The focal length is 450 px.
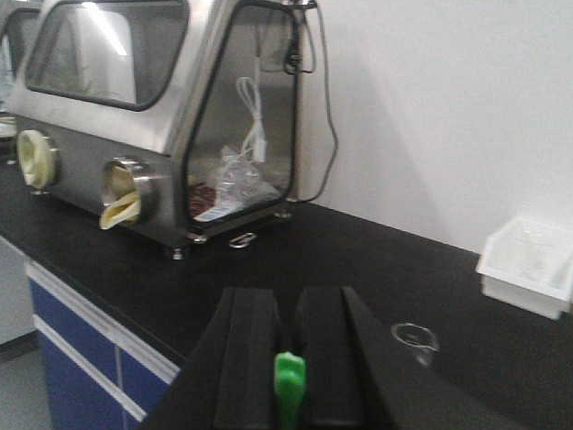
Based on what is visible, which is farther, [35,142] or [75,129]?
[35,142]

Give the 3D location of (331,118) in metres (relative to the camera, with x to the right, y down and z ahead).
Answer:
(0.124, -0.267, 1.247)

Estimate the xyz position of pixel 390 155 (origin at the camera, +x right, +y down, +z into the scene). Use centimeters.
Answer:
(26.6, -15.3, 116.1)

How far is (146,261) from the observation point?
950mm

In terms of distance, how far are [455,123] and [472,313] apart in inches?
17.61

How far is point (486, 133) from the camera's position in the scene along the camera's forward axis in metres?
1.000

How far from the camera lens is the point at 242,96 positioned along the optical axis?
3.296 feet

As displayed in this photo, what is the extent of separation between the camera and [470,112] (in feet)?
3.314

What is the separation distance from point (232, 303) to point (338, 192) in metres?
1.195

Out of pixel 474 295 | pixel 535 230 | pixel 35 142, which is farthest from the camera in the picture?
pixel 35 142

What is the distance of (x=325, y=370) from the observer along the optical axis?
8.9 centimetres

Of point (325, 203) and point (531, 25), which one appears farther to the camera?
point (325, 203)

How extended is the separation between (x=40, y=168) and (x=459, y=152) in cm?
99.8

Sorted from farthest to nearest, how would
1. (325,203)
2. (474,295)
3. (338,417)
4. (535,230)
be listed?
1. (325,203)
2. (535,230)
3. (474,295)
4. (338,417)

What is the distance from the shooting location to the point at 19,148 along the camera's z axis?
45.37 inches

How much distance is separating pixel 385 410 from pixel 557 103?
101.1cm

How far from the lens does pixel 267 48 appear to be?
3.344ft

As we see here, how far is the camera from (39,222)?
1126mm

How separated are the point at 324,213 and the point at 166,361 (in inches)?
26.33

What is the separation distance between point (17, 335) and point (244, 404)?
6.298 feet

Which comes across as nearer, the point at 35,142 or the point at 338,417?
the point at 338,417

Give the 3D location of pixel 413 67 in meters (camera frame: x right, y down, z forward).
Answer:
(0.300, -0.351, 1.069)

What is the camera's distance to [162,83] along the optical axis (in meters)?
0.873
